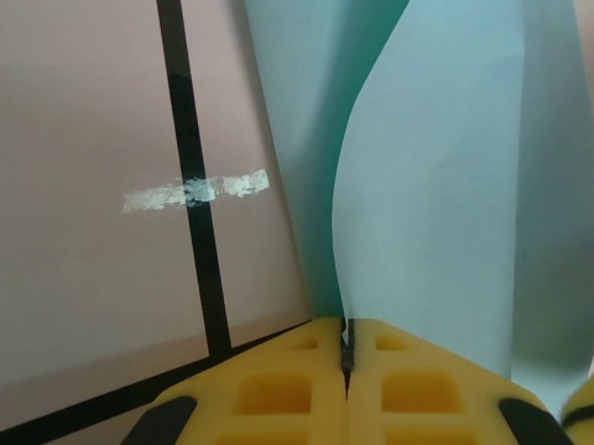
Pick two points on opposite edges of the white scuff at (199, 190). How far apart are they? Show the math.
Actual span ~ 2.4 cm
Opposite edges: (124, 204), (268, 179)
Apparent span = sqrt((268 - 124)**2 + (204 - 179)**2) = 146 px
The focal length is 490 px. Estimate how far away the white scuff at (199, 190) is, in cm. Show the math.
Depth = focal length * actual span / apparent span = 490 * 2.4 / 146 = 8.1 cm
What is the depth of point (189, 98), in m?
0.081
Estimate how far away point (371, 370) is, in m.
0.071
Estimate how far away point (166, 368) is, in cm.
7.9
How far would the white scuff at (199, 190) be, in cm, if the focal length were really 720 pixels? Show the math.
Depth = focal length * actual span / apparent span = 720 * 2.4 / 146 = 11.8 cm
